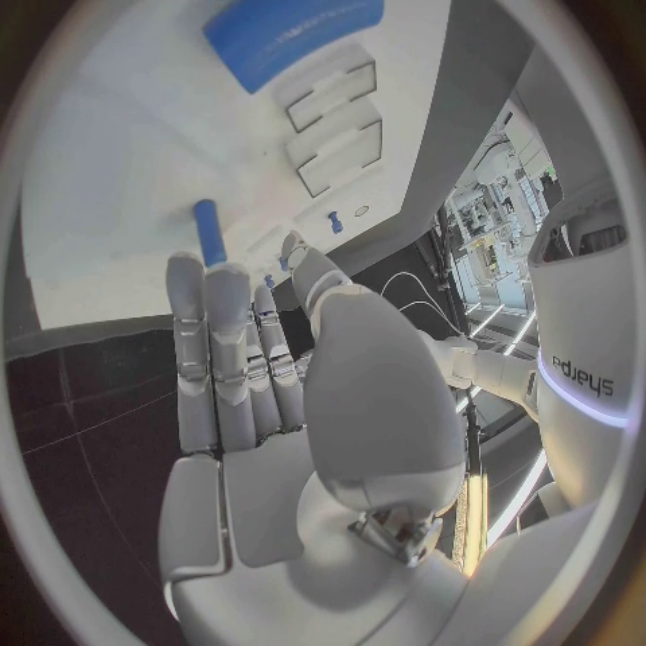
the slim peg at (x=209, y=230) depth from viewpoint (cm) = 10.2
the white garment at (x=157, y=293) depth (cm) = white garment not found
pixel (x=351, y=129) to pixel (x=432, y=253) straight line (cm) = 77.5
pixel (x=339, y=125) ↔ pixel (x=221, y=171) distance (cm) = 8.3
